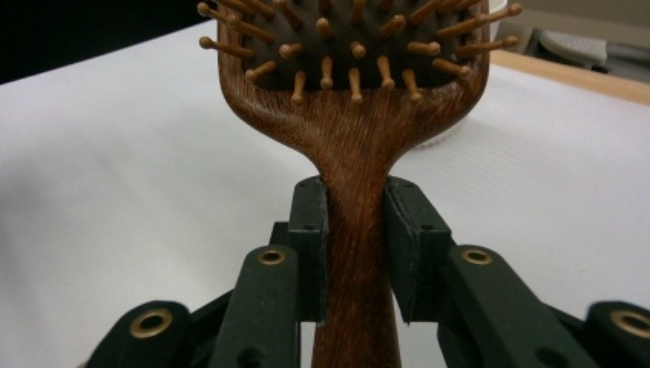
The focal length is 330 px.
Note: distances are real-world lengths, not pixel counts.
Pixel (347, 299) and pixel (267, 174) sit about 19.4 centimetres from each other.
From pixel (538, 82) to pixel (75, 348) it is 44.3 centimetres.
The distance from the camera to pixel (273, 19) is 8.6 centimetres.
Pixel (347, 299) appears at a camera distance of 8.4 centimetres.
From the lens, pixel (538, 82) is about 34.9 centimetres away.
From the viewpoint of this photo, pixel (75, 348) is 17.3 centimetres away.
